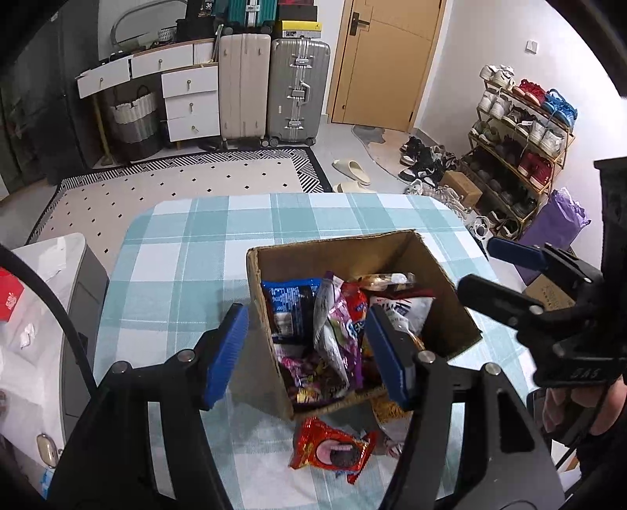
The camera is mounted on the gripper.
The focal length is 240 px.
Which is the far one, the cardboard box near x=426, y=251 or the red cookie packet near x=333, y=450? the cardboard box
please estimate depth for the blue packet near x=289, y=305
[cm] 28.6 cm
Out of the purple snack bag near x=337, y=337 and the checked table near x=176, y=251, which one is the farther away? the checked table
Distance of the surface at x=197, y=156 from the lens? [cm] 164.4 cm
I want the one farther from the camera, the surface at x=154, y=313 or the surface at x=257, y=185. the surface at x=257, y=185
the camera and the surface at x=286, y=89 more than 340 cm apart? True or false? false
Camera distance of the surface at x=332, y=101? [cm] 234.5 cm
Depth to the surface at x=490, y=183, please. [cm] 151.3 cm
